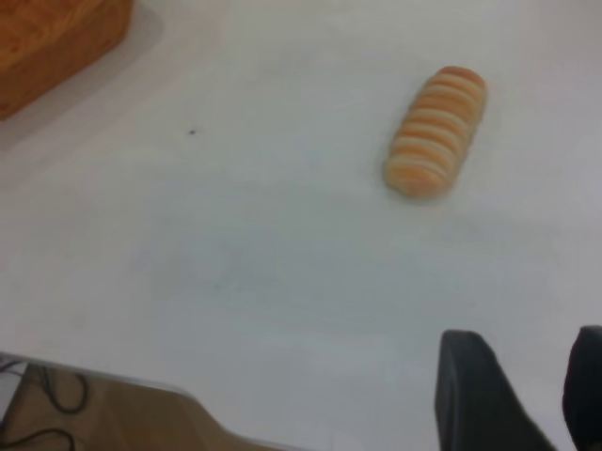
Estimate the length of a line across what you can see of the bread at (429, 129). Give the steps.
Physical size ≈ 6.2 cm
Edges: (403, 117), (468, 147)
Apparent size = √((468 − 403)² + (147 − 117)²) = 72 px
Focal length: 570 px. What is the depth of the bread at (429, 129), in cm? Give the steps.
Depth = focal length × physical size / apparent size = 570 × 6.2 / 72 = 49.1 cm
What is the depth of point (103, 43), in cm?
57.5
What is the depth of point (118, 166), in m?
0.535
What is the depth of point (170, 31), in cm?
62.2
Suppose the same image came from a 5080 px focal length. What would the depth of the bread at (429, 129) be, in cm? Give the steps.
Depth = focal length × physical size / apparent size = 5080 × 6.2 / 72 = 437.4 cm
